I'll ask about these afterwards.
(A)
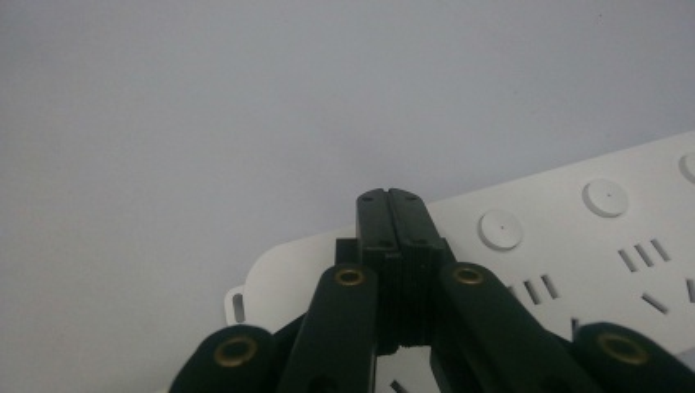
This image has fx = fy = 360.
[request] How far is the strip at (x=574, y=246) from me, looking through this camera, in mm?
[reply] From where the picture was taken, the strip at (x=574, y=246) is about 117 mm away.
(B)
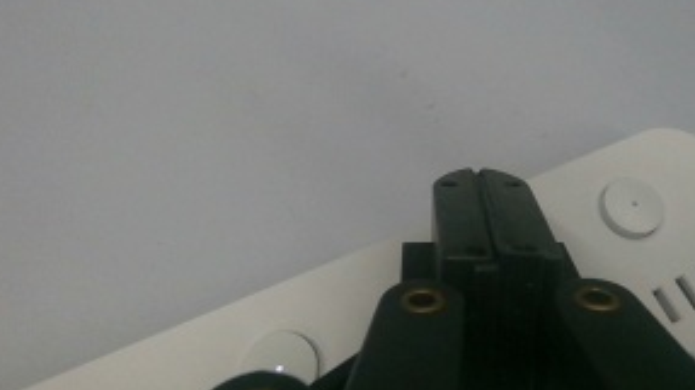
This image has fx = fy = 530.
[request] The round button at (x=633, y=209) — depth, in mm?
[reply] Measured from the camera, the round button at (x=633, y=209) is 120 mm away.
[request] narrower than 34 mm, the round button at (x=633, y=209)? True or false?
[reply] true
